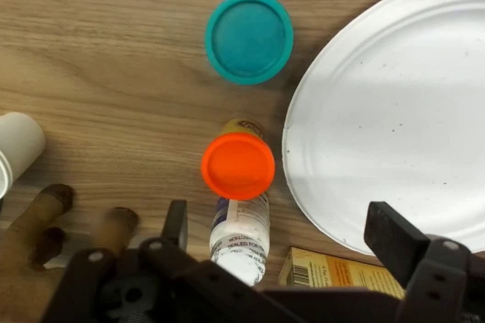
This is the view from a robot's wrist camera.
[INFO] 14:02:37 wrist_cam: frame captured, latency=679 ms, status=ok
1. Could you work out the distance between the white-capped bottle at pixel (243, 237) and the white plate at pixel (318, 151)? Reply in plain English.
It's about 0.10 m.
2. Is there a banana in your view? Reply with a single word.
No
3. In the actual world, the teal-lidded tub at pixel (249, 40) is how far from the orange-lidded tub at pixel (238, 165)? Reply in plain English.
Just about 0.08 m.
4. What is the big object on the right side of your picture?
It's a round white plate.
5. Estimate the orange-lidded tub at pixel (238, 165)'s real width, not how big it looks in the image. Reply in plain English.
Looks like 0.05 m.
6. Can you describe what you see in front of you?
I'm looking down at a wood-grain surface with a large white plate on the right, and round teal and orange lids near the middle. There is also a white bottle, a yellow and orange box with a barcode, and a white cup-like object at the left edge. My dark gripper jaws are at the bottom, and someone's fingers are visible at the lower left.
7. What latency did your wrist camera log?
679 ms
